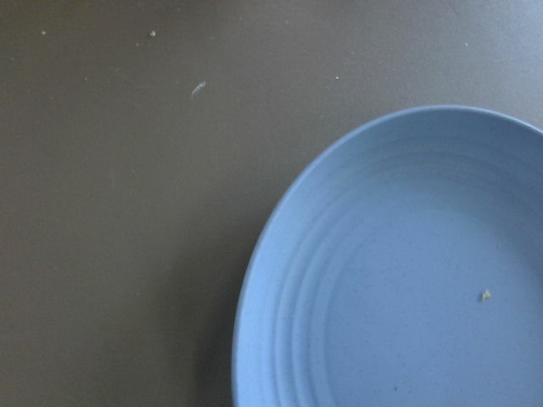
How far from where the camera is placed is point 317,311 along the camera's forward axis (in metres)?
0.18

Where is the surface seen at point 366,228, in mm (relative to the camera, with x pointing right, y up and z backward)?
(47, -11, -198)

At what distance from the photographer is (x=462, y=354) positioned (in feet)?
0.65

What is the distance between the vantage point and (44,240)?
165 millimetres

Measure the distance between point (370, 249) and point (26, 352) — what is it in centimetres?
15.6

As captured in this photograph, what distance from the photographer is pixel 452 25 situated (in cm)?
24.1

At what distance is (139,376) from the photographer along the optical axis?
16.3 cm

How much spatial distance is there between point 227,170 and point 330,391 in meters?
0.11

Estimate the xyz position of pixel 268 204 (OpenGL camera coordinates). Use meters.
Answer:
(-0.002, 0.001, -0.192)

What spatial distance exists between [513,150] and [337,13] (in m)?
0.12

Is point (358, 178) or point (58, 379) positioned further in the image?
point (358, 178)

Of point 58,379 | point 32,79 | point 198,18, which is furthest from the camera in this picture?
point 198,18

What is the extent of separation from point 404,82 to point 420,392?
0.535 ft

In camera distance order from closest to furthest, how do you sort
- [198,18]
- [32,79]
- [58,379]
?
[58,379]
[32,79]
[198,18]

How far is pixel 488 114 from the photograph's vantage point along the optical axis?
0.19m

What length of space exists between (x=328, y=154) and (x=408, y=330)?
96 millimetres

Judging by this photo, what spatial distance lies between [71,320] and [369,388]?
0.441 feet

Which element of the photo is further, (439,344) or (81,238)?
(439,344)

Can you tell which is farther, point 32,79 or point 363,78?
point 363,78

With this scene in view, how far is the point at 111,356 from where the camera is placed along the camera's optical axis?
0.532 feet

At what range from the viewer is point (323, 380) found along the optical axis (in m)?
0.18

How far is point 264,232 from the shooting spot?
155 millimetres

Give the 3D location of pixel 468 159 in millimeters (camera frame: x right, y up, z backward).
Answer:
(104, 24, -209)
